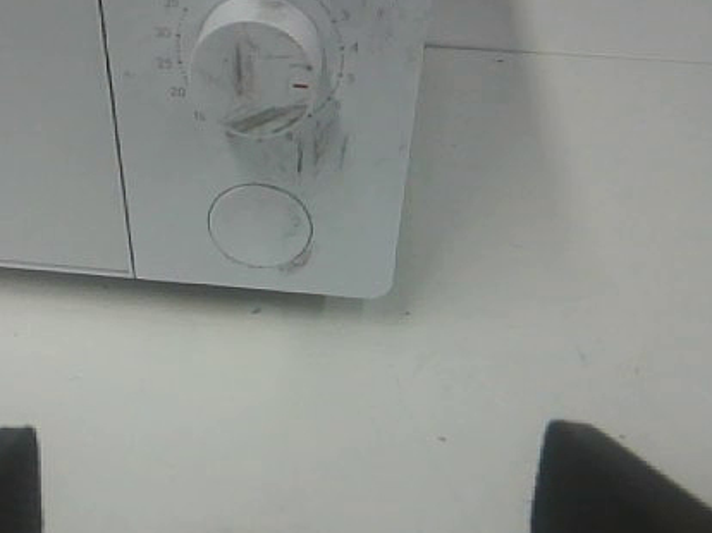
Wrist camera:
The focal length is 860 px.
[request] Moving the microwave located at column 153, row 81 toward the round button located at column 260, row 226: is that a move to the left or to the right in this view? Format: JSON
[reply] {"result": "right"}
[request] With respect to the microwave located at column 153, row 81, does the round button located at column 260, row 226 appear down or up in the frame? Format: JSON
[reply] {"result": "down"}
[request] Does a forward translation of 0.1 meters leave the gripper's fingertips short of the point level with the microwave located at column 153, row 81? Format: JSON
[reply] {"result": true}
